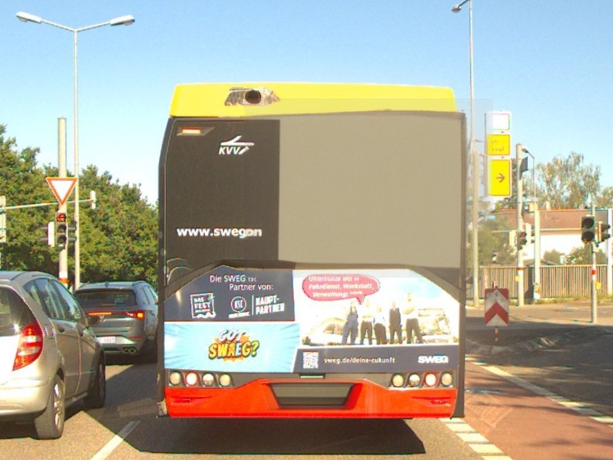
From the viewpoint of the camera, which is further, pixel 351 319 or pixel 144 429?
pixel 144 429

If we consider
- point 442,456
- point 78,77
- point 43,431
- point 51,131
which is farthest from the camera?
point 78,77

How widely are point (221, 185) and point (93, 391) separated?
180 inches

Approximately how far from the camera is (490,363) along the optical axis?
19702 millimetres

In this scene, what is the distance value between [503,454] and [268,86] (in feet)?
12.0

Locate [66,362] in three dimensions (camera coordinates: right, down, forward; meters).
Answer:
(-2.35, 1.24, 10.96)

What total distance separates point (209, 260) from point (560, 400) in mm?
6686

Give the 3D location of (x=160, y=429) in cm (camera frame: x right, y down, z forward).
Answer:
(-148, 191, 1125)

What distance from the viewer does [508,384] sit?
1600cm

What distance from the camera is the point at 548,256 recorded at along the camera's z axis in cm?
6564

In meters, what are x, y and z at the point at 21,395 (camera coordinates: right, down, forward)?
(-2.63, 1.46, 10.30)

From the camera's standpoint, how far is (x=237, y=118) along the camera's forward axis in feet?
30.0

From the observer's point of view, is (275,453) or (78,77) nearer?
(275,453)

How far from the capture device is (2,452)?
32.7 feet

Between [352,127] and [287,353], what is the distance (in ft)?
5.97

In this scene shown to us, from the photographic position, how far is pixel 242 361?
29.5 ft

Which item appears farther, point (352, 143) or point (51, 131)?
point (51, 131)

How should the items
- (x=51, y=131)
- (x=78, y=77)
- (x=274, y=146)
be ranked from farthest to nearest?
(x=78, y=77) → (x=51, y=131) → (x=274, y=146)

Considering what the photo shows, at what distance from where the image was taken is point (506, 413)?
12.7 m

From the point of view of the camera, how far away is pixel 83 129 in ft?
98.7

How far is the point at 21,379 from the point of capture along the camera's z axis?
10270mm

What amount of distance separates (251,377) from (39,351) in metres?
2.56

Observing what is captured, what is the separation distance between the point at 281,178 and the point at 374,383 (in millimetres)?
1753
